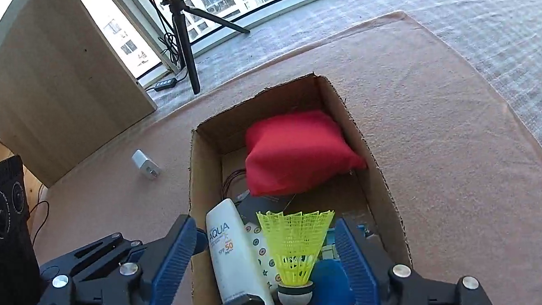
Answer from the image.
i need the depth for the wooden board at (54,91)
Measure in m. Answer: 0.427 m
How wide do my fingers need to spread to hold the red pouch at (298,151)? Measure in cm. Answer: 9.3 cm
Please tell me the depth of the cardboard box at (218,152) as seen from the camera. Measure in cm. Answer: 33.2 cm
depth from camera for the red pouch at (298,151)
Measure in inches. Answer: 8.5 in
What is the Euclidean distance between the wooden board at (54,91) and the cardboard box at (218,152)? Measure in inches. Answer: 18.2 in
